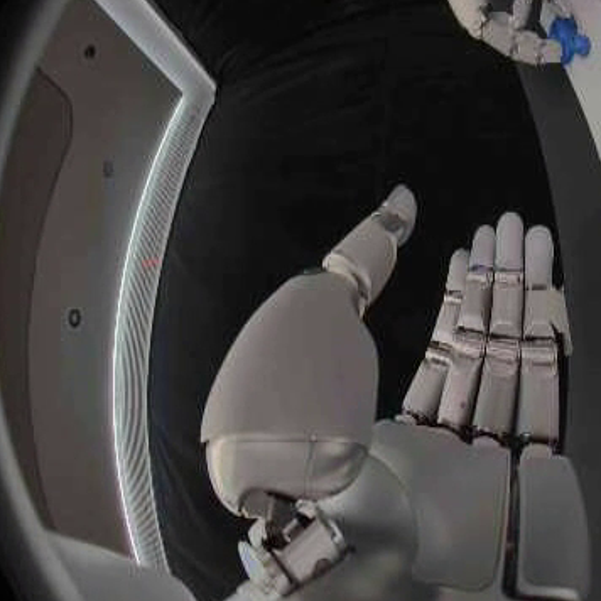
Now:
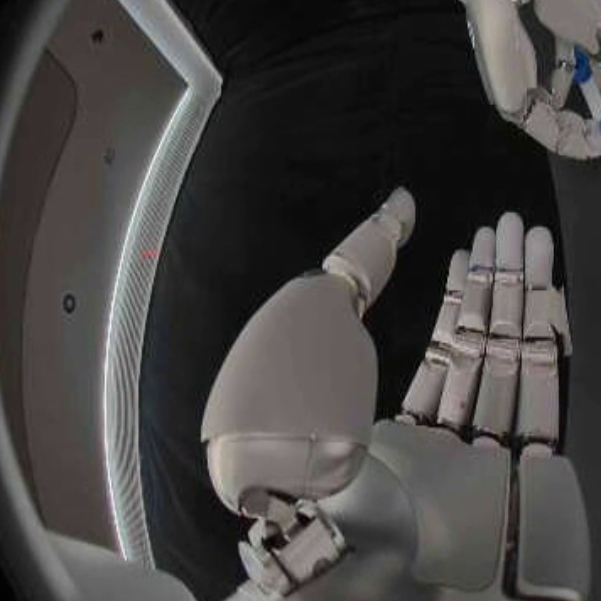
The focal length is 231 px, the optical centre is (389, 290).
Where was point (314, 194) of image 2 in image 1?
[313, 193]
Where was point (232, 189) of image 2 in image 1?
[230, 194]
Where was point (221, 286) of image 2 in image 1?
[224, 289]
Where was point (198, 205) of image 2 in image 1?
[197, 211]
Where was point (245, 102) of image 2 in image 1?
[239, 106]
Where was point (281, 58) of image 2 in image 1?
[273, 61]
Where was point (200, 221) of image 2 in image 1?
[199, 228]
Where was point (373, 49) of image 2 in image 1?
[365, 47]
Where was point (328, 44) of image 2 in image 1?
[319, 44]
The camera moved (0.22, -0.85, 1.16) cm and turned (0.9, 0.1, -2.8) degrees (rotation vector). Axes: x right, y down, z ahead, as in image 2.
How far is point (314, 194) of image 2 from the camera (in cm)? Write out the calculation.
In image 1: (313, 193)
Lens distortion: too large to triangulate
Estimated depth ~ 70.2 cm
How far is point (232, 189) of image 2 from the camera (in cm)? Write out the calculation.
In image 1: (230, 194)
Lens distortion: too large to triangulate
Estimated depth ~ 86.9 cm
